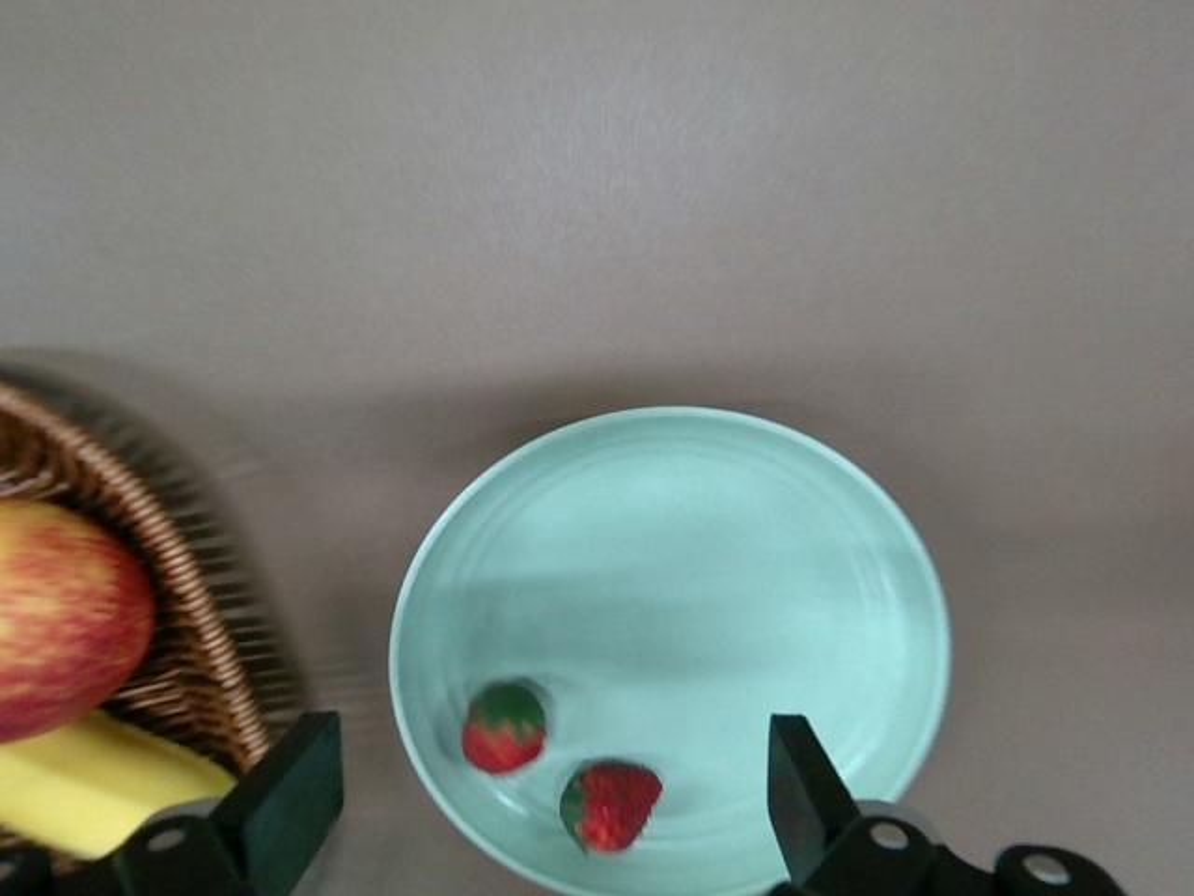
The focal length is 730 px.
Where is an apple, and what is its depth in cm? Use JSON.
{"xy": [56, 616], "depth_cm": 20.9}
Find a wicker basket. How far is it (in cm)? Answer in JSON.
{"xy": [178, 616], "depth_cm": 25.4}
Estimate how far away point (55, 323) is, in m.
0.250
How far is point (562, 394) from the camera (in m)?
0.258
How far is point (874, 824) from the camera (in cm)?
10.8
